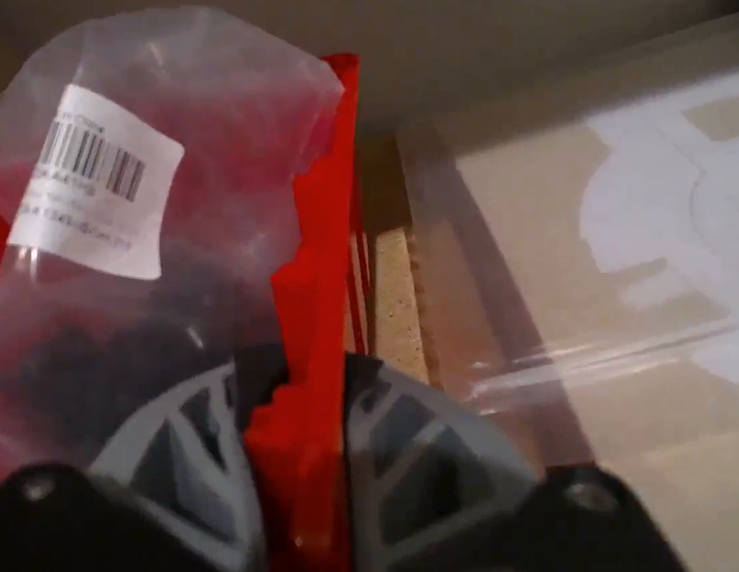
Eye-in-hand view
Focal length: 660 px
I want to know how far pixel [649, 390] is from the camera.
Options: 14.6 cm | 4.4 cm | 2.4 cm | 8.0 cm
Answer: 14.6 cm
What distance separates pixel [621, 510] from pixel [649, 390]?
Options: 14.1 cm | 7.2 cm
Answer: 7.2 cm
Find how much deeper pixel [698, 41] is than pixel [611, 272] in this image.
Options: 4.6 cm | 15.0 cm | 8.3 cm | 27.2 cm
Answer: 8.3 cm
Depth estimate for pixel [599, 131], please.
Options: 40.8 cm | 73.7 cm | 12.5 cm | 22.6 cm
Answer: 22.6 cm
Find the difference in distance from the camera, pixel [679, 81] versus pixel [621, 510].
Options: 9.6 cm | 15.6 cm
Answer: 15.6 cm
